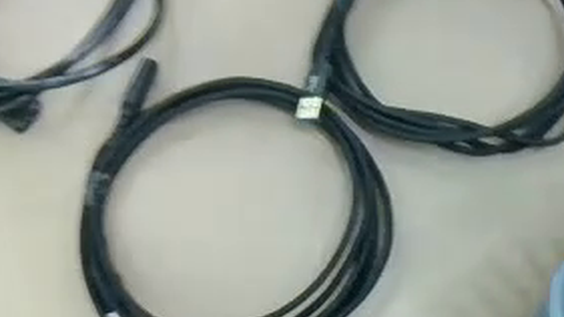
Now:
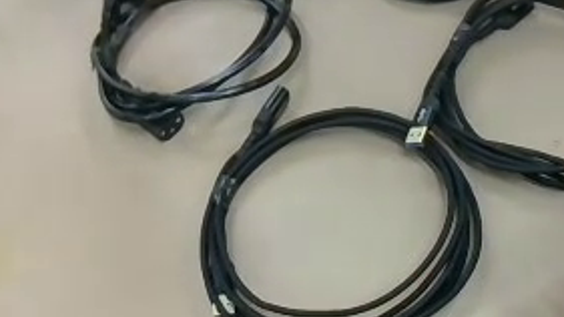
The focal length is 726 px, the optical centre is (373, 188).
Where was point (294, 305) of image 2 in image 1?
out of view
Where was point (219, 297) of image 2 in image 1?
[110, 316]
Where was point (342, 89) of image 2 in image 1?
[216, 50]
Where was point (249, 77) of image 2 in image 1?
[111, 50]
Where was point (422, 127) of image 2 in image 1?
[316, 97]
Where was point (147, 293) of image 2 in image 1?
out of view
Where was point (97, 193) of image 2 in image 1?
out of view
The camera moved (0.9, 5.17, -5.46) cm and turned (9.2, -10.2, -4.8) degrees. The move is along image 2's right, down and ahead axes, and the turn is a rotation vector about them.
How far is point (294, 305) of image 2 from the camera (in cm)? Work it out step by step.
Match in image 1: out of view, so can't triangulate
Estimated depth ≈ 41.9 cm
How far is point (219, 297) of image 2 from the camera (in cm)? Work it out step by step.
Match in image 1: (110, 316)
Lens distortion: too large to triangulate
Estimated depth ≈ 41.2 cm
